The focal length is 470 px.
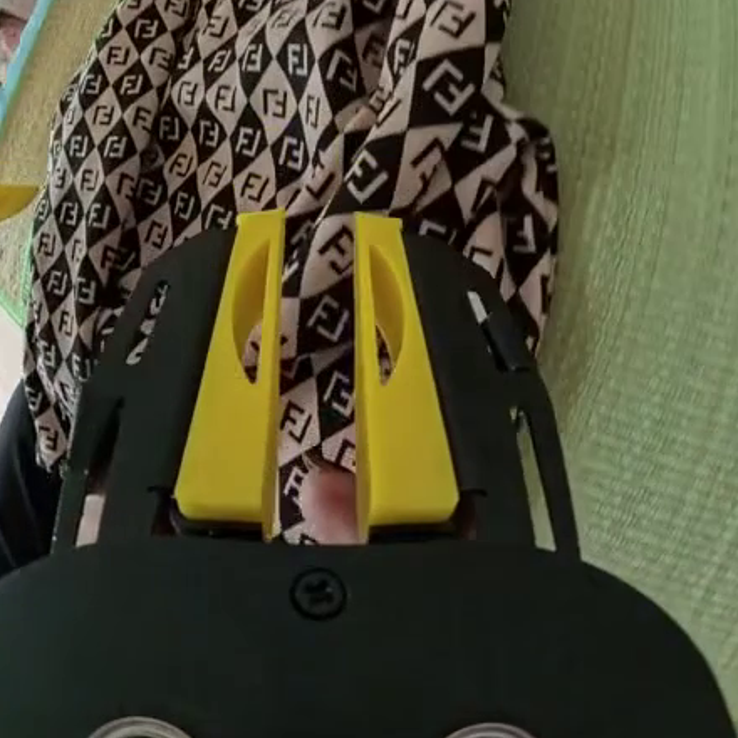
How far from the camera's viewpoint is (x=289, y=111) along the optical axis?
0.34 m

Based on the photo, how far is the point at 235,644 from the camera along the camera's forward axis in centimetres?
5.0

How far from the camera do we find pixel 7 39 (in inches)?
52.86

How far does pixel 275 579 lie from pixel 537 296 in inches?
9.79

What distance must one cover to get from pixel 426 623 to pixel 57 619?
1.68 inches

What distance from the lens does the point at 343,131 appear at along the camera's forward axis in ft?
1.01

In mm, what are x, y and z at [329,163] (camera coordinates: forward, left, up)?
(311, 27, 142)

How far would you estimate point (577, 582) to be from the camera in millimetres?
57

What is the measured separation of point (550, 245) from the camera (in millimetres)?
270

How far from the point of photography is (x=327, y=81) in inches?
12.12

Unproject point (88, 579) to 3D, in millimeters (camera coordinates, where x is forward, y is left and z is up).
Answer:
(51, 33, -28)

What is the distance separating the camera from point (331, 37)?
30.0cm

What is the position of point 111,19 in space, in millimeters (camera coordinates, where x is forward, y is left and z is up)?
(389, 297, 383)

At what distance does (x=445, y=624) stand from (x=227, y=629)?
2.4 cm

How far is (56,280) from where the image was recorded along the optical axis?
42.8 centimetres
